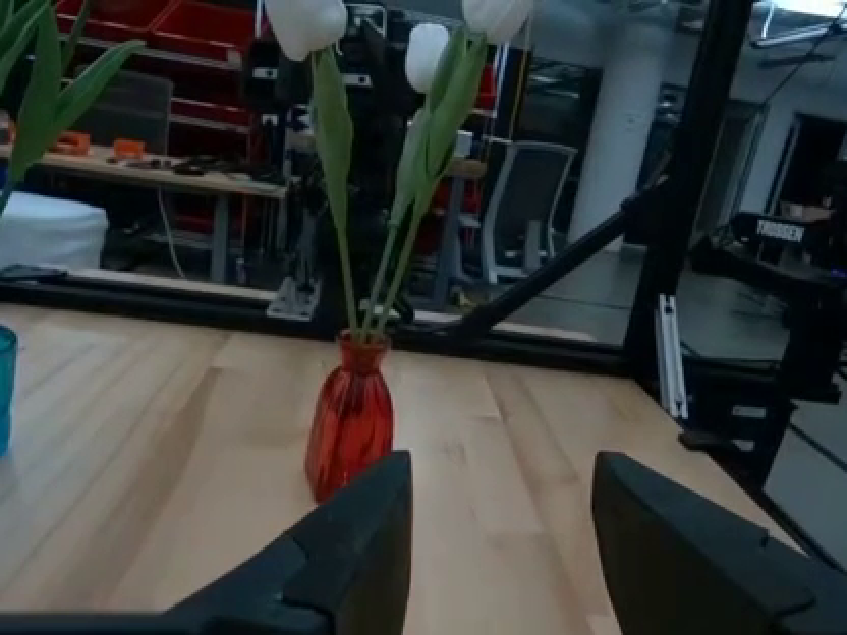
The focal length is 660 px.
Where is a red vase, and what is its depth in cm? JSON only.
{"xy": [351, 440], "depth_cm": 43.2}
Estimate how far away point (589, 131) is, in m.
4.999
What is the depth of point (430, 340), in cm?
76.7
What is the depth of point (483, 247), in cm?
312.5
